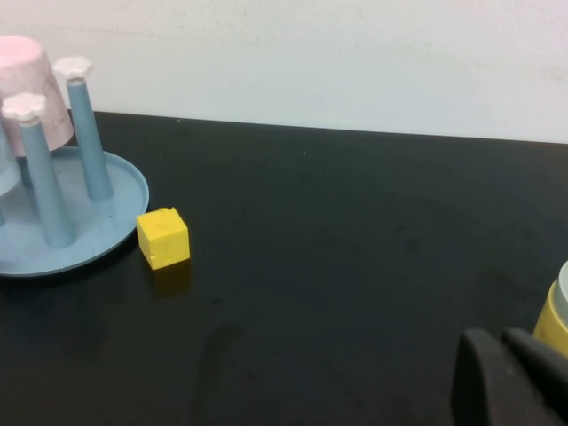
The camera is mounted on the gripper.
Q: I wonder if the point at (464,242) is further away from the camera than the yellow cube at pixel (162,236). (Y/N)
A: Y.
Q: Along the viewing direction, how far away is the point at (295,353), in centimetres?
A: About 39.4 centimetres.
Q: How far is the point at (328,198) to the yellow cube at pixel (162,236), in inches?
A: Straight line: 7.1 inches.
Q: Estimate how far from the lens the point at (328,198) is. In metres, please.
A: Somewhere near 0.535 metres.
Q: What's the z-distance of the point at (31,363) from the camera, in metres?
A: About 0.372 metres from the camera.
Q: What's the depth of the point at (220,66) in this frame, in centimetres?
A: It's about 62.0 centimetres away.
